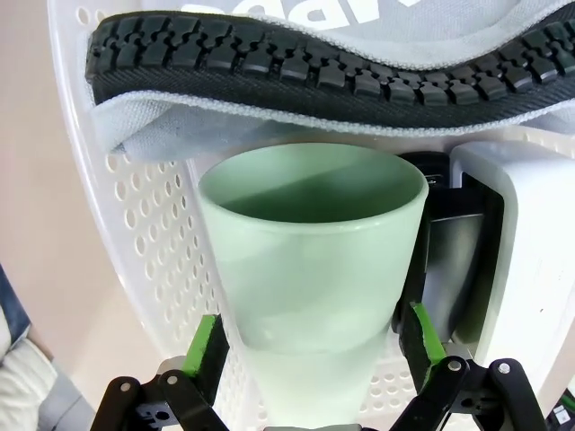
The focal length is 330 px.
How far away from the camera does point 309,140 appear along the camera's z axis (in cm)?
16.1

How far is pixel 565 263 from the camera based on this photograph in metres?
0.111

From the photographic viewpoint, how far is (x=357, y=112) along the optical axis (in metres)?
0.066

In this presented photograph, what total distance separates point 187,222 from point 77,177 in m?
0.090

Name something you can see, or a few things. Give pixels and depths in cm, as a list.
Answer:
- cup (312, 249): 8.5 cm

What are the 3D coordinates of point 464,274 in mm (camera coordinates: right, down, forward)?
(82, 25, 134)

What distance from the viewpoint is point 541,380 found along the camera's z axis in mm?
144

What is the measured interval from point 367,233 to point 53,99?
20.5 cm

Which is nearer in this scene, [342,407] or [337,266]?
[337,266]

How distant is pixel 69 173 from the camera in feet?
0.596

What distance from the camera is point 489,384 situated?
0.082 metres

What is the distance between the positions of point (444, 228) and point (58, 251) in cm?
25.6

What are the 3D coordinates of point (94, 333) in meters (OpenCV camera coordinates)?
(-0.170, 0.100, 0.241)

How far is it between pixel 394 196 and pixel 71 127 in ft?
0.386

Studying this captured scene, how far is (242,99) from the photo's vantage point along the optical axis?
6.8cm

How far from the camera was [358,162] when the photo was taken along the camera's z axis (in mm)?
121

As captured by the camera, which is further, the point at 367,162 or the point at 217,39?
the point at 367,162

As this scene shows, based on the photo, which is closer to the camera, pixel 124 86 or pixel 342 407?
pixel 124 86
